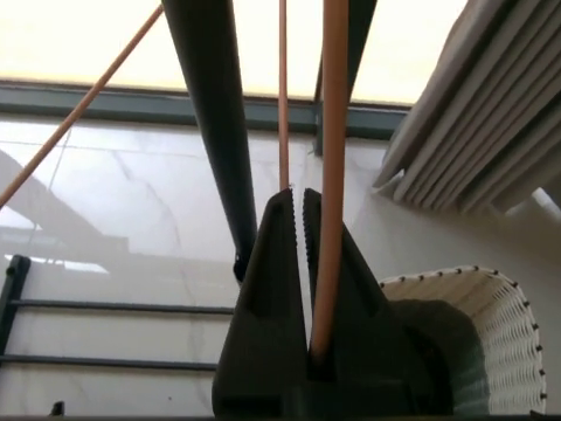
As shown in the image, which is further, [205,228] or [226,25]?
[205,228]

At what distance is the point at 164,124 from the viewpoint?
41.46 inches

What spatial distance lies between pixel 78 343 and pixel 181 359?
0.883 feet

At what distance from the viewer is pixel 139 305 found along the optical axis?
3.075 feet

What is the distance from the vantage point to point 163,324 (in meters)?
0.938

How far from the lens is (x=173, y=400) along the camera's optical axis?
900 mm

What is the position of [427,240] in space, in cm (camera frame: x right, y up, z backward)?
(40.5, -8.2, -105.6)

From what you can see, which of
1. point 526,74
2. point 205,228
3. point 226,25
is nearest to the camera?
point 226,25

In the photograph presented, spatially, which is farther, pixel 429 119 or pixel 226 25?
pixel 429 119

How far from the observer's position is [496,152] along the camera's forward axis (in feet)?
2.855

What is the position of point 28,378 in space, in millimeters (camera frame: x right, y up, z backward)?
(-637, -425, -913)

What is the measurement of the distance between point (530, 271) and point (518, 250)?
0.061m

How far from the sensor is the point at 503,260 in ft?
3.422

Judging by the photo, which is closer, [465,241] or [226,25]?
[226,25]

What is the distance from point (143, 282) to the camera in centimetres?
94.5

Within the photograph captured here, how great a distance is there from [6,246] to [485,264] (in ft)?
4.258

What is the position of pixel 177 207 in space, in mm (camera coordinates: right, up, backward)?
(-272, 8, -980)

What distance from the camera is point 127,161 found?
1021 mm

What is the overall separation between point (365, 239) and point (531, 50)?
563mm

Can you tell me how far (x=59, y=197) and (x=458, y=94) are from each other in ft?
3.284

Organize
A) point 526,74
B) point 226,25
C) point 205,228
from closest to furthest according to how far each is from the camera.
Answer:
point 226,25 < point 526,74 < point 205,228

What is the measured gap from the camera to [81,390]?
2.971 feet

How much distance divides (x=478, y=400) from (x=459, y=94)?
1.995 feet
